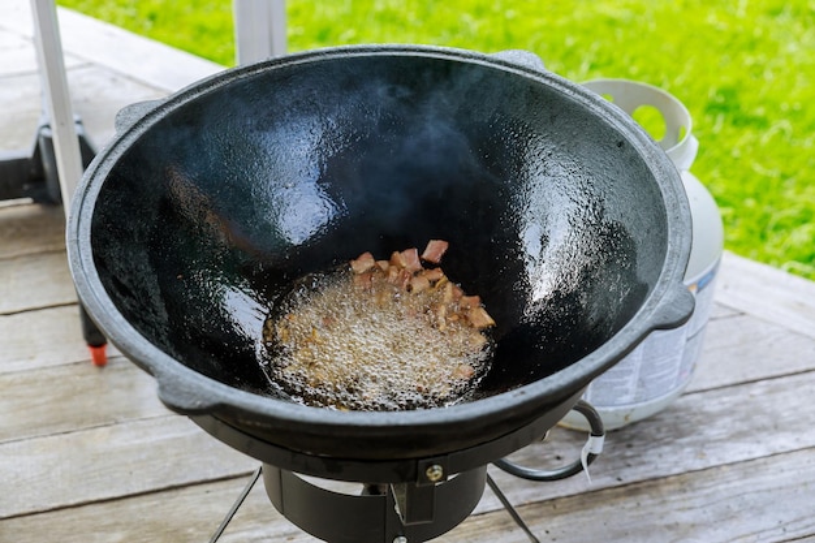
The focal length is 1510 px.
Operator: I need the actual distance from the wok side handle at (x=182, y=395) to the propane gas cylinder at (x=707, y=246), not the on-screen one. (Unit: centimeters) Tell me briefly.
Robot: Roughly 86 centimeters in a straight line.
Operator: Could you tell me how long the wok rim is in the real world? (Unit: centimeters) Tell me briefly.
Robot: Maybe 51 centimeters.
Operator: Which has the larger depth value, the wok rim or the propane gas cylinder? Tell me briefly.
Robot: I think the propane gas cylinder.
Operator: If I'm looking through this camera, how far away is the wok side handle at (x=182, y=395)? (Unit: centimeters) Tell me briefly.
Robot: Its depth is about 122 centimeters.
